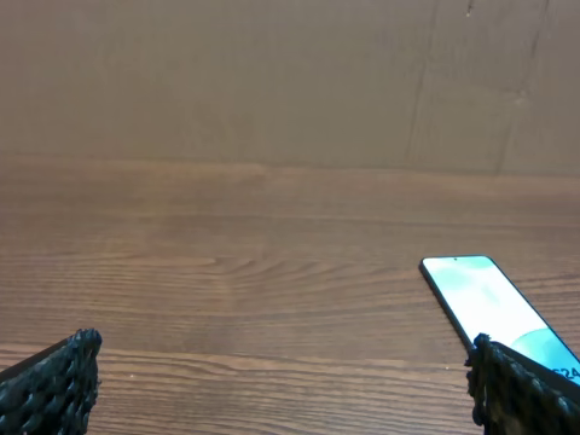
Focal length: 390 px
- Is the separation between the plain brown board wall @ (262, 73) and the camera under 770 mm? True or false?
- true
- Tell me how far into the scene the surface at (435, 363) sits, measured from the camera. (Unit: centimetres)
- 29.8 cm
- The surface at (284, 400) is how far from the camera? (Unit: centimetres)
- 26.9 cm
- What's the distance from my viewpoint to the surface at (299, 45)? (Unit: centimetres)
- 53.9 cm
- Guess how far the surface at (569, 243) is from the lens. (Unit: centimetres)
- 44.6 cm
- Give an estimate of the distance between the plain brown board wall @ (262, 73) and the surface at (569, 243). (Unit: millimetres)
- 443 mm
